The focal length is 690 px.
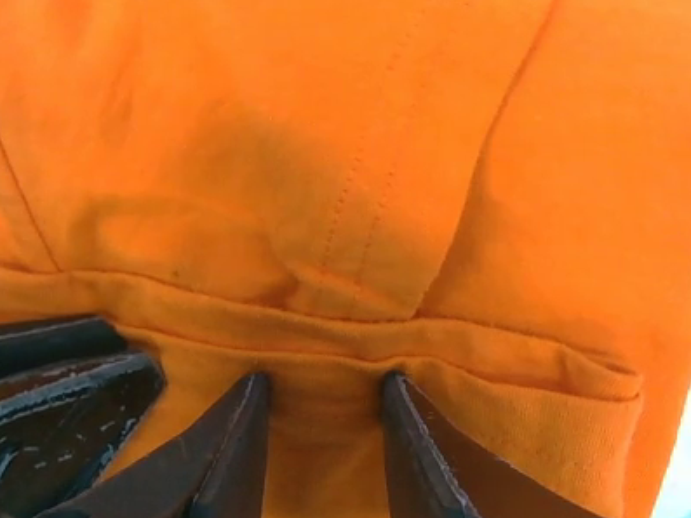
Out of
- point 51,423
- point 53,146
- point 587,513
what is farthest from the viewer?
point 53,146

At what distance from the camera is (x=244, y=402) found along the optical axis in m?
0.124

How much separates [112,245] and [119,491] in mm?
72

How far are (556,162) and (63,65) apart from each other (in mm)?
97

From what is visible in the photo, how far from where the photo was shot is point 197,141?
0.136 metres

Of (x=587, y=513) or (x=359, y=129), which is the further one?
(x=359, y=129)

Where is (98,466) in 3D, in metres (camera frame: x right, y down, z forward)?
(-0.050, 0.042, 0.133)

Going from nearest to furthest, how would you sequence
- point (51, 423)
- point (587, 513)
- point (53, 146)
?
point (587, 513) < point (51, 423) < point (53, 146)

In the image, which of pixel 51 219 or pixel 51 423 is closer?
pixel 51 423

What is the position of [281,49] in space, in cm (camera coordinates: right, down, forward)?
(-1.2, -3.8, 12.7)

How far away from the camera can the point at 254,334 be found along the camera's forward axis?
0.140 meters

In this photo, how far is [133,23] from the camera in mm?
135

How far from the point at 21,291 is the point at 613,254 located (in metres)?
0.123

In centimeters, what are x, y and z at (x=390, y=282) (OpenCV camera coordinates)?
(0.9, 0.5, 13.2)

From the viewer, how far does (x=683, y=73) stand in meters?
0.121

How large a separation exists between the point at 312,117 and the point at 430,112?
21 millimetres

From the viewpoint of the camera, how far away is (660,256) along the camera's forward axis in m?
0.127

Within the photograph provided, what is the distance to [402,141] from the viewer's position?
12.7 cm

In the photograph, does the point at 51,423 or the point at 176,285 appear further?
the point at 176,285

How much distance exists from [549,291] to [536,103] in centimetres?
3.4

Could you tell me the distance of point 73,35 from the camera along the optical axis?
0.136 meters

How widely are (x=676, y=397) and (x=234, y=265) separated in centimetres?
9.1

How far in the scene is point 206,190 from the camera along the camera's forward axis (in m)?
0.138
